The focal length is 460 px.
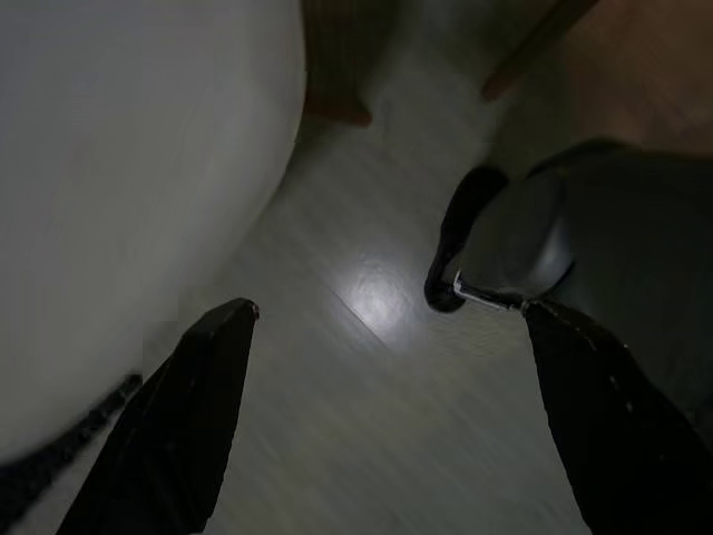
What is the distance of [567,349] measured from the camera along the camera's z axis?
8.9 cm

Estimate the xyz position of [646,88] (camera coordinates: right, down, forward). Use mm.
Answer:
(356, -222, 560)

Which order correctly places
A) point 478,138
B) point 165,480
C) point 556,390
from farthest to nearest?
point 478,138
point 556,390
point 165,480

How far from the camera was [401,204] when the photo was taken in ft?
2.013

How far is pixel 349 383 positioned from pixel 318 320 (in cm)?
10.1

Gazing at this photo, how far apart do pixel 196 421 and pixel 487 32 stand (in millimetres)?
617

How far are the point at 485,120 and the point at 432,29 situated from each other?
5.23 inches

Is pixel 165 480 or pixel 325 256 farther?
pixel 325 256

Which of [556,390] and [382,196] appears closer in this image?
[556,390]

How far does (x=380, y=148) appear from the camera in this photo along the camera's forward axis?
60.7 centimetres

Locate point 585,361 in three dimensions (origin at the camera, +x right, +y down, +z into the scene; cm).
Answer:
(4.1, 1.7, 8.2)

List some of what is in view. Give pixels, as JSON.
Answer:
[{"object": "white chair shell", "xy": [113, 180]}]

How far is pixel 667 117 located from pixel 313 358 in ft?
1.820

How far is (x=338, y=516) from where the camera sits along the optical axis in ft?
2.183

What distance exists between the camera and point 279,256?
62.8 cm

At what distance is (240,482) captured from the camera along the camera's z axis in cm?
68.2

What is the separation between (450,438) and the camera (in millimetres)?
638

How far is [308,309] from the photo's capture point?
2.078 ft
